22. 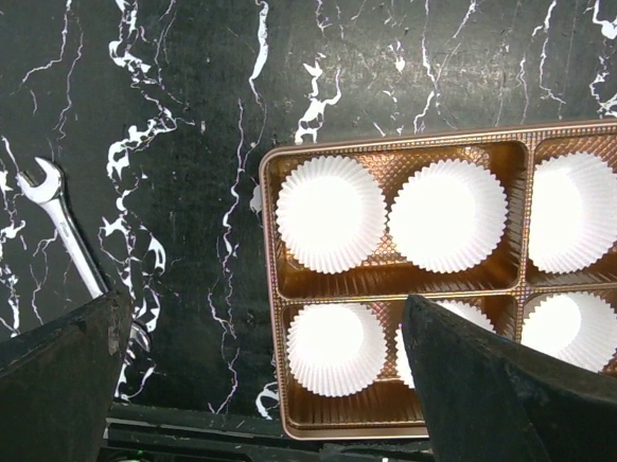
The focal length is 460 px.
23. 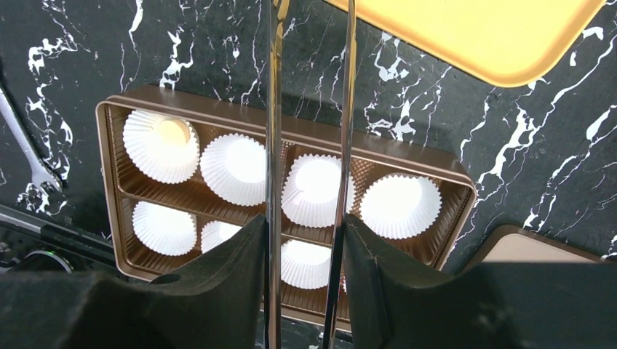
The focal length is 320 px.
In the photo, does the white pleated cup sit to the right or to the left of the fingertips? right
